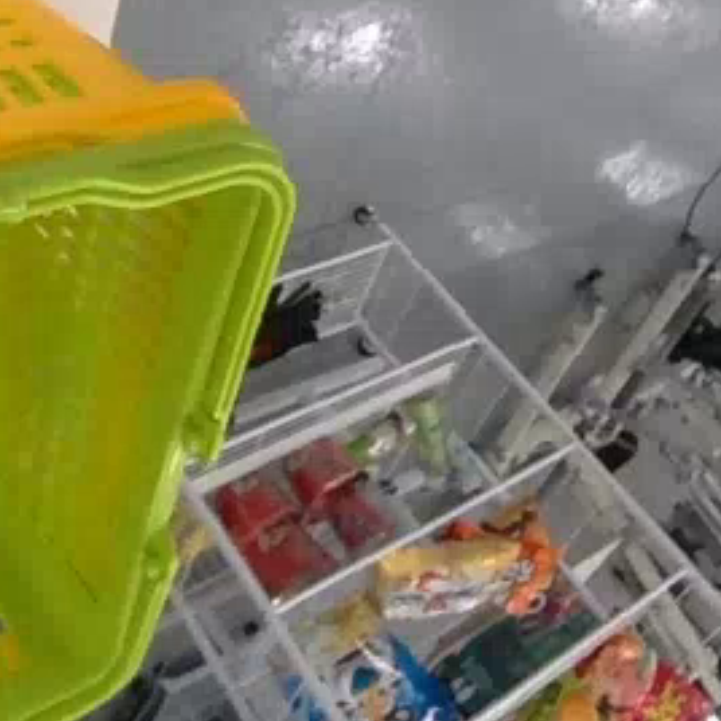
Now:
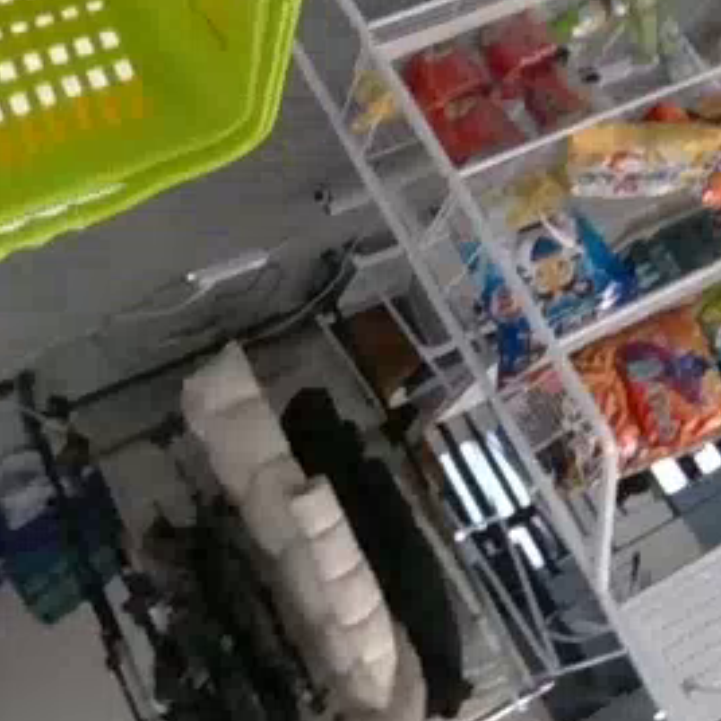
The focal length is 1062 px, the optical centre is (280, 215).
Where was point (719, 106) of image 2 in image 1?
[509, 515]
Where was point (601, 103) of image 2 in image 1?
[403, 521]
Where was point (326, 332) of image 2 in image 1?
out of view
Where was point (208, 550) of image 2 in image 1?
out of view
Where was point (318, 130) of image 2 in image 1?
hidden
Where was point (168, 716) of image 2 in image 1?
out of view
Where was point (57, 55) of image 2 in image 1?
out of view
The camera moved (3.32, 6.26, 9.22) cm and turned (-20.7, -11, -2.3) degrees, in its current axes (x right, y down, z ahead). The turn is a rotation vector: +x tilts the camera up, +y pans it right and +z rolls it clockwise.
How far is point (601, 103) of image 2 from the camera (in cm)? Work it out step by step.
Same point in image 1: (403, 521)
Lens distortion: small
Corrected for the turn = (403, 521) rotated by (20.7, 11, 2.3) degrees = (605, 141)
Parallax in y = 141 - 103 = 38 px
Pixels from centre = 141 - 215 = -74 px
Depth = (focal length * move down - pixels from centre * move ahead) / parallax = (1062 * 6.26 - (-74) * 9.22) / 38 = (6648.12 - (-682.28)) / 38 = 7330.4 / 38 = 192.9 cm
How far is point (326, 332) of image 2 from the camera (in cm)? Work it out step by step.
Same point in image 1: out of view, so can't triangulate
Depth ~ 413.7 cm
